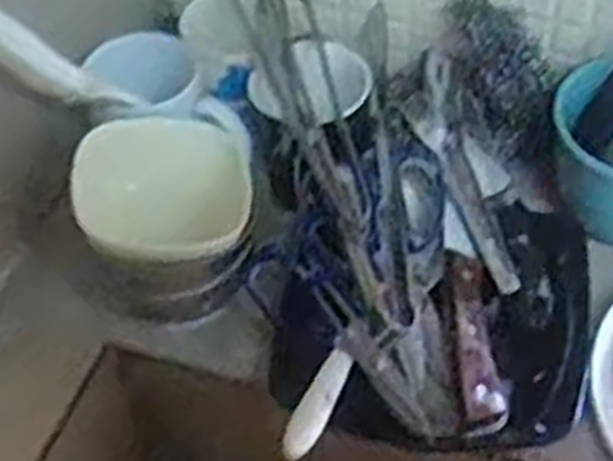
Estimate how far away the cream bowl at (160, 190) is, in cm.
68.0
